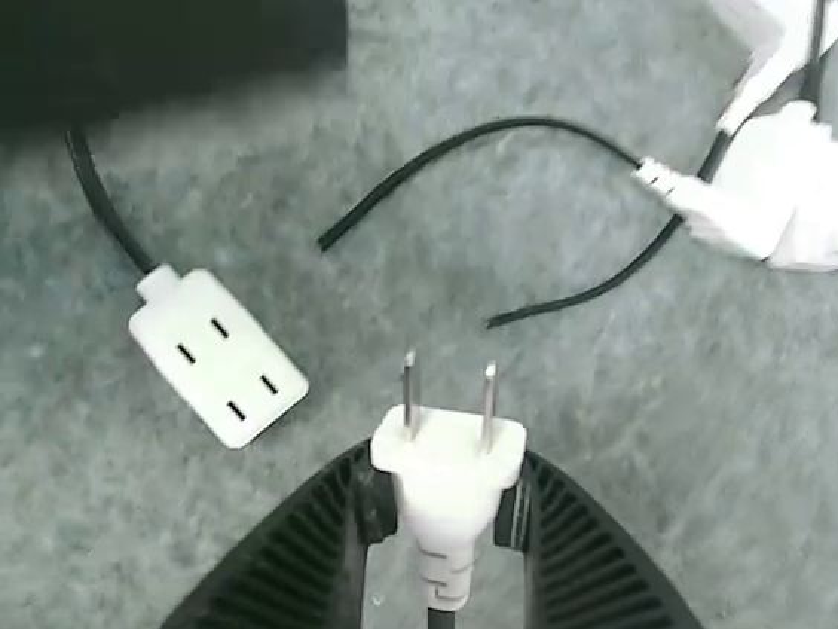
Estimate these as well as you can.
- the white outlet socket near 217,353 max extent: 5.8 cm
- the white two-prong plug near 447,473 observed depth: 12.2 cm
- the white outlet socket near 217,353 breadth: 3.2 cm
